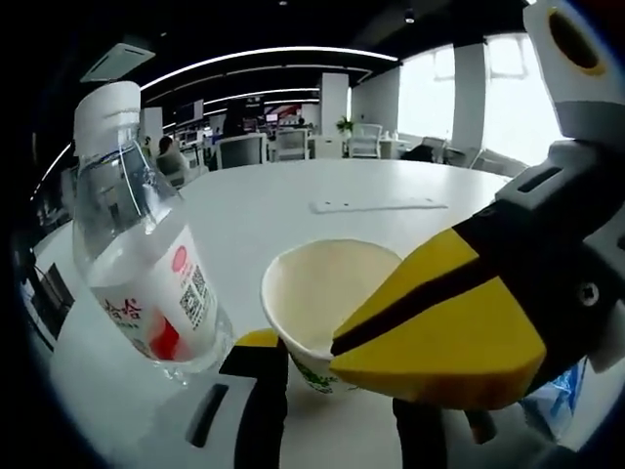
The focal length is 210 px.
Looking through the camera, the worktop near (293,210) is about 14.5 in away.
From the lens, pixel (473,102) is about 72.5 in away.
The estimated depth of pixel (234,261) from the camera is 9.2 in.
Looking through the camera, pixel (409,270) is about 2.2 in away.
